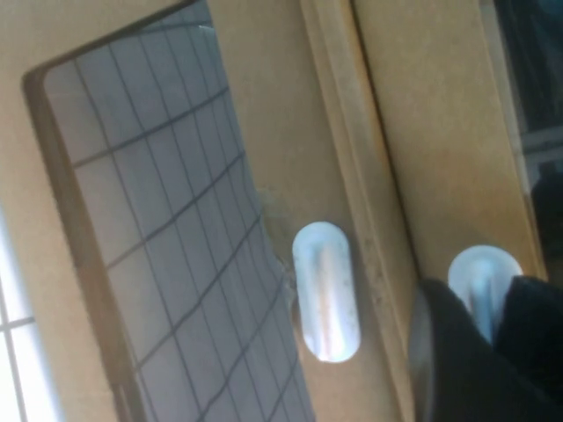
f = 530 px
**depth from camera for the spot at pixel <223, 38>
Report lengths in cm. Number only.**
14.7

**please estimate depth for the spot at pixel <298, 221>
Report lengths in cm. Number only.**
15.0

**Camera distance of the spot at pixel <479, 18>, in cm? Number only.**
11.9

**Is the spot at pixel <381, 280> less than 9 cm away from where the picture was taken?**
no

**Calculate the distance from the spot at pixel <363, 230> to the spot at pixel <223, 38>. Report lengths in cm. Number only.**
6.5

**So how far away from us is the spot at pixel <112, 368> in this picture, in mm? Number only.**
190

